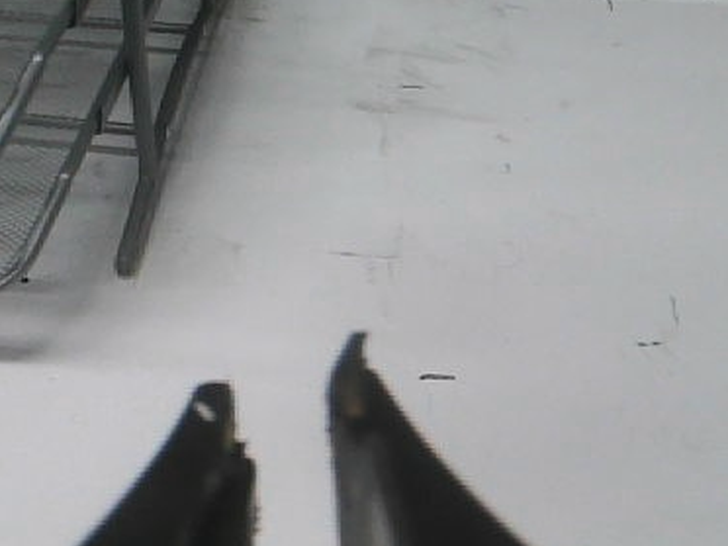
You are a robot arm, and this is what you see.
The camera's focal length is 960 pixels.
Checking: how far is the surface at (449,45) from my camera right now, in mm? 595 mm.
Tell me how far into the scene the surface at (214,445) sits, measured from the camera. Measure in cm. 9.4 cm.
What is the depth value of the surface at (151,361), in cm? 42.3 cm.
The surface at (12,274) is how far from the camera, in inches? 15.3 in.
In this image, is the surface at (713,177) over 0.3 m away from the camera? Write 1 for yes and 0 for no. 1
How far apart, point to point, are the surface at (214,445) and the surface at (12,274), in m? 0.323 m.
